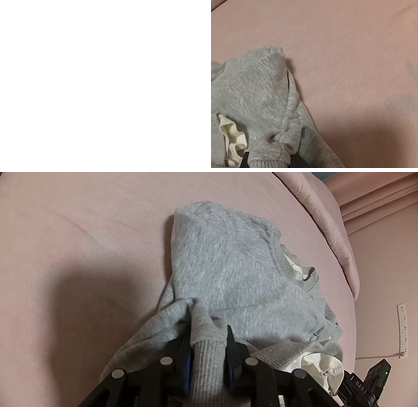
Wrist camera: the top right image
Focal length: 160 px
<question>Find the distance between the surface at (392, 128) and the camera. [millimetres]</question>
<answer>116 millimetres</answer>
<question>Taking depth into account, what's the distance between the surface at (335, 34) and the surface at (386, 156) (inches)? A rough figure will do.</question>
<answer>5 inches</answer>
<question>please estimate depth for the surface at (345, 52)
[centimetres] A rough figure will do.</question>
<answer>17 centimetres</answer>
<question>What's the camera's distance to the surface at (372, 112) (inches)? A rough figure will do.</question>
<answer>5 inches</answer>
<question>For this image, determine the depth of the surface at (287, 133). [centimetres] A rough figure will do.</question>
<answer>13 centimetres</answer>
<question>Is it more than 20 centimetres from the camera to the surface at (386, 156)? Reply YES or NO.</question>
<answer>NO</answer>
